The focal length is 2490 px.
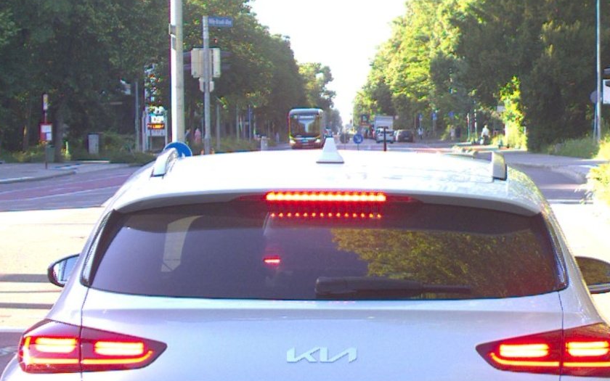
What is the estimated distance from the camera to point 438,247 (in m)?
6.45

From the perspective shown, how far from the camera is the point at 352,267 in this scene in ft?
20.3

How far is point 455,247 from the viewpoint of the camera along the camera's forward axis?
21.2ft

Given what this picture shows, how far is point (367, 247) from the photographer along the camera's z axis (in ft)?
21.2

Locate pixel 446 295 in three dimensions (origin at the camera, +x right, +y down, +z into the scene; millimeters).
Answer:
(351, 260, 6185)

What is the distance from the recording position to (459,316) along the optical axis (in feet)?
20.3

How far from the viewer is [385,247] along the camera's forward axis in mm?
6443

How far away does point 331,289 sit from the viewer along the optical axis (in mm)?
6237

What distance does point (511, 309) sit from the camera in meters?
6.31

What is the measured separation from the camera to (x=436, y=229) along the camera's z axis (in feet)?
21.3
